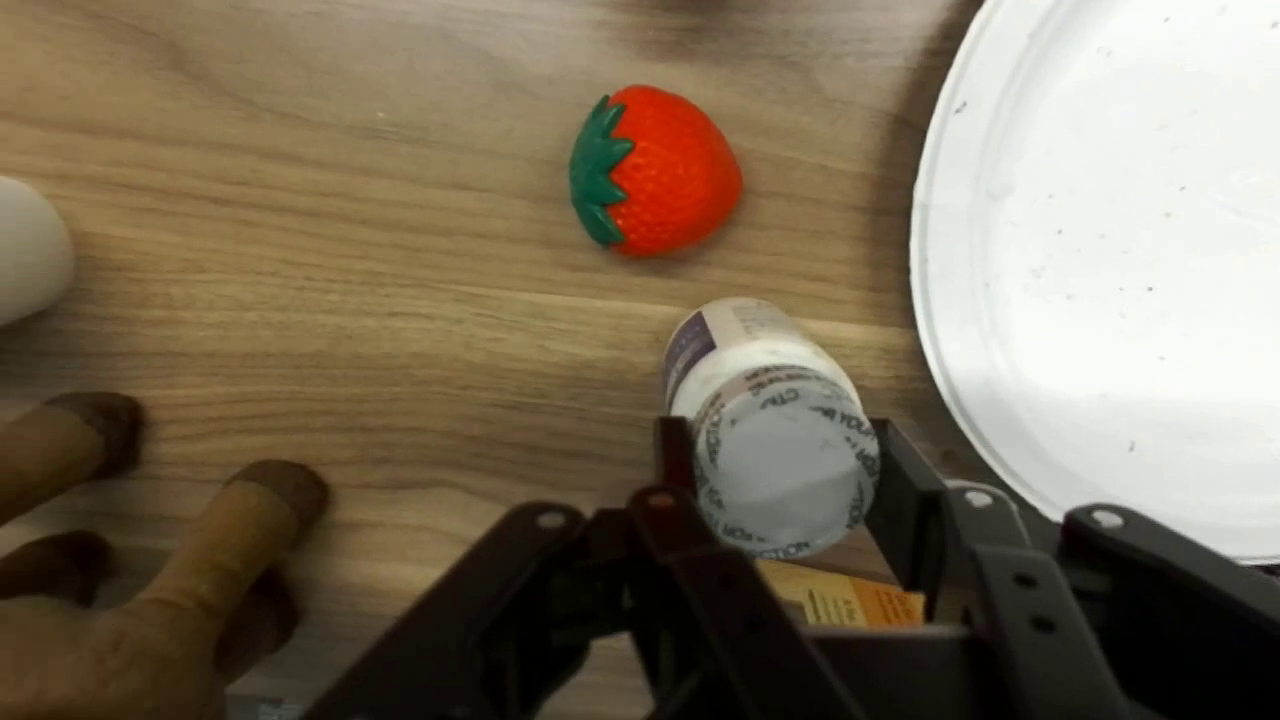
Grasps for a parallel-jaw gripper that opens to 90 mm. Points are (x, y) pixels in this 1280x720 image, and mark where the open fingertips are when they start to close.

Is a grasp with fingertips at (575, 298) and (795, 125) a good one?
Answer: Yes

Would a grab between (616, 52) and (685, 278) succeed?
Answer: Yes

